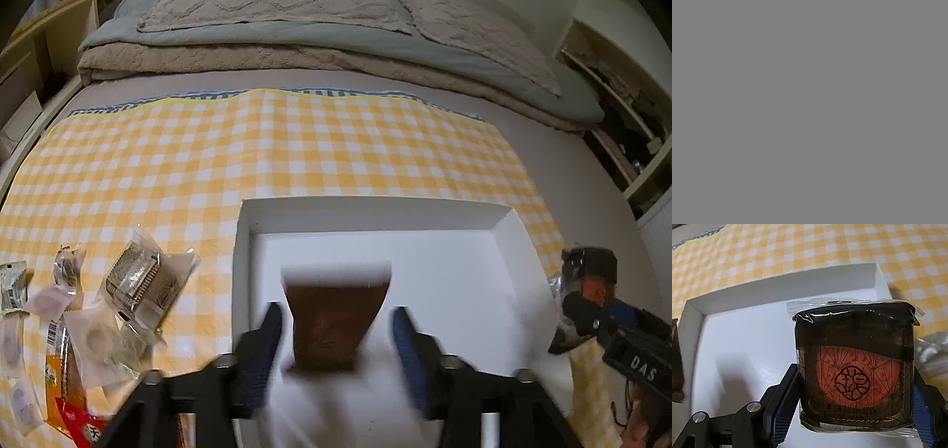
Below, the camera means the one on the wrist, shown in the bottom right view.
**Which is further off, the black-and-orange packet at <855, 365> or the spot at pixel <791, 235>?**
The spot at pixel <791, 235>.

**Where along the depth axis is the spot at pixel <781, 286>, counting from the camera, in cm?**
27.7 cm.

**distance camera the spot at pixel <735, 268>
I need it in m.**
0.363 m.

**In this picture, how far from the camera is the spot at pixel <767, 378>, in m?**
0.257 m.

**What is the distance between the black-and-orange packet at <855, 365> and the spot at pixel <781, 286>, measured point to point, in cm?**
21.0 cm.

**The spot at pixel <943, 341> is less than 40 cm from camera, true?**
Yes.

